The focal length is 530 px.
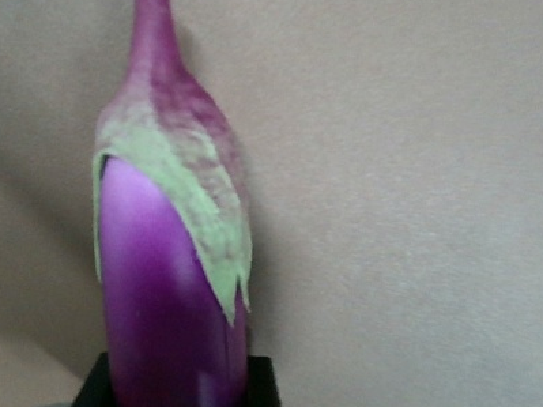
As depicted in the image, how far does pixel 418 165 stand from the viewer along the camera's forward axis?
0.15 meters

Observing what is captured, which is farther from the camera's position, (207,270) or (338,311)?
(338,311)

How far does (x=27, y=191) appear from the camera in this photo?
13.9 cm

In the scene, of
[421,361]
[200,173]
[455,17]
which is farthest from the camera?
[421,361]

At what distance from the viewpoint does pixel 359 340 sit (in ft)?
0.53

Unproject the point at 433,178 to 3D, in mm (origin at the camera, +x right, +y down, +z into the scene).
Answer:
(44, -7, 150)

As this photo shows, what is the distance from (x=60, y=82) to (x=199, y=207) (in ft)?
0.18

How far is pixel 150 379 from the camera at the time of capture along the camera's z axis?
0.12 meters

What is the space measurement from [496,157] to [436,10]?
4.3 centimetres

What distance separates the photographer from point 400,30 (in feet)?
0.46

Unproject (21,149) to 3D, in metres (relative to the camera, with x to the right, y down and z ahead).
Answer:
(-0.067, -0.015, 0.136)

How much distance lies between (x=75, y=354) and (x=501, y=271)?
12.8 cm

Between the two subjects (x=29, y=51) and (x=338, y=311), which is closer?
(x=29, y=51)

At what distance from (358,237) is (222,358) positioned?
54 millimetres

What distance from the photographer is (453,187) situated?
15.2 centimetres

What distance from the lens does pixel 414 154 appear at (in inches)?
5.83

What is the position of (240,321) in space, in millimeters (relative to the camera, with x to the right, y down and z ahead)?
(-8, 28, 125)

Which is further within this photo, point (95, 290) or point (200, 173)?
point (95, 290)

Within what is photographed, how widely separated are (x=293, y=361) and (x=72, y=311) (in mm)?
67

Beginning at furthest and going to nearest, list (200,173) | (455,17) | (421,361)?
(421,361), (455,17), (200,173)

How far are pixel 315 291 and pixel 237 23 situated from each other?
0.08m

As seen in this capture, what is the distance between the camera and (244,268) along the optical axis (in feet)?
0.40

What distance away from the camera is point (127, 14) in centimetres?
13.1
